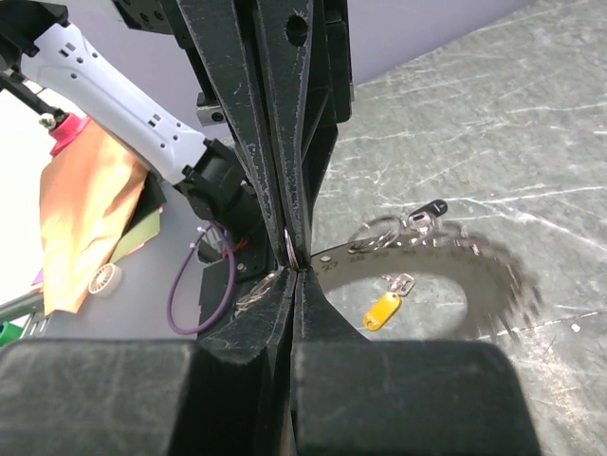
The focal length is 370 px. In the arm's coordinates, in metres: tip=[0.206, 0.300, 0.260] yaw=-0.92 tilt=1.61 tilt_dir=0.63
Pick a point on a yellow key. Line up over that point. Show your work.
Yellow key: at (389, 303)
Going straight down, the gripper lands at: (297, 272)
Gap right in the image ≈ -0.021 m, ignoring height (the point only appears right of the landing spot because of the viewpoint)
Gap up in the image ≈ 0.121 m, ignoring height (the point only appears below the landing spot because of the viewpoint)
Image right, in the arm's axes = (cos(yaw), sin(yaw)) = (cos(-0.92), sin(-0.92)) = (0.606, -0.796)
Image up, in the arm's axes = (-sin(yaw), cos(yaw)) = (0.796, 0.606)
Move = gap right × image right + gap up × image up = -0.021 × (0.606, -0.796) + 0.121 × (0.796, 0.606) = (0.084, 0.090) m
Target = tip + move = (0.206, 0.300) + (0.084, 0.090) = (0.290, 0.390) m
Length of the move = √(0.084² + 0.090²) = 0.123 m
Lined up already (within 0.02 m)? 0.123 ≥ 0.02, so no
